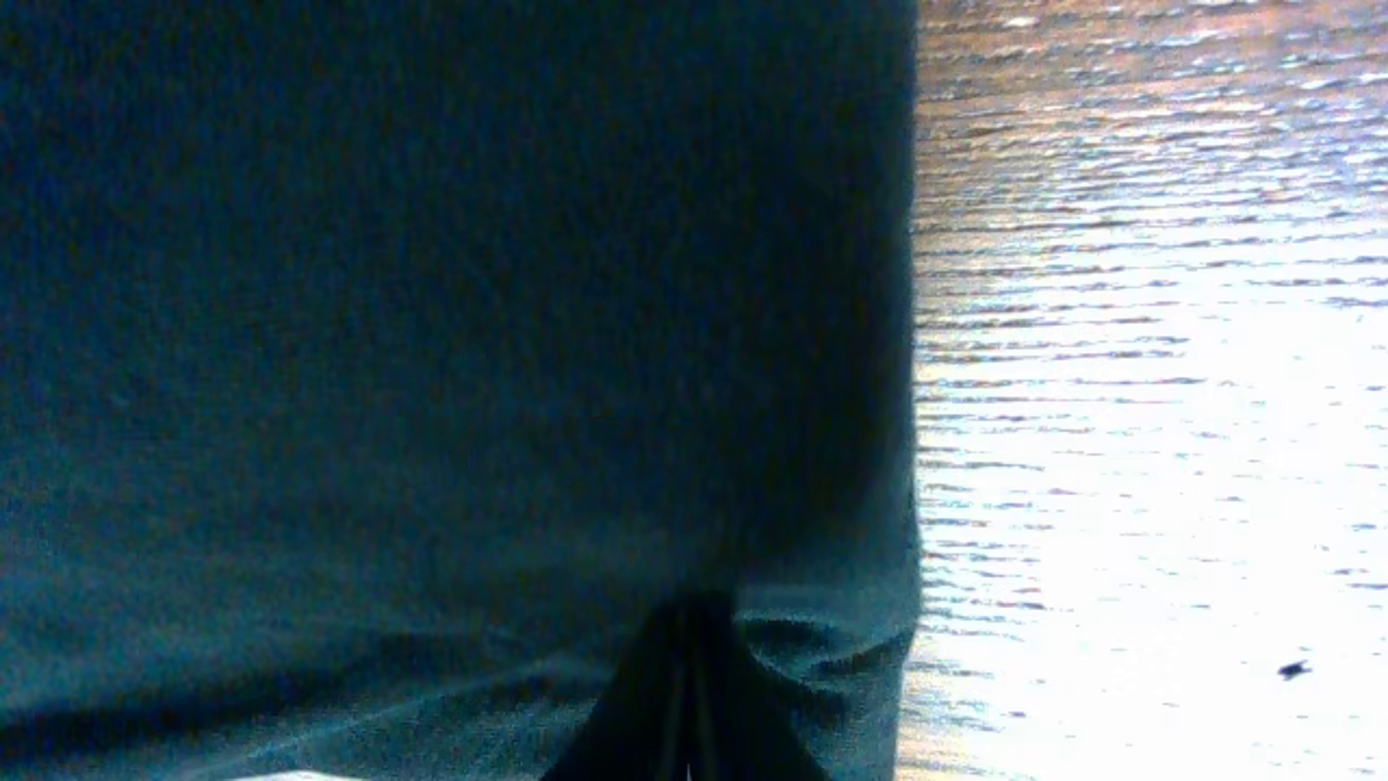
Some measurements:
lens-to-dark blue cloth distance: 8.5 cm
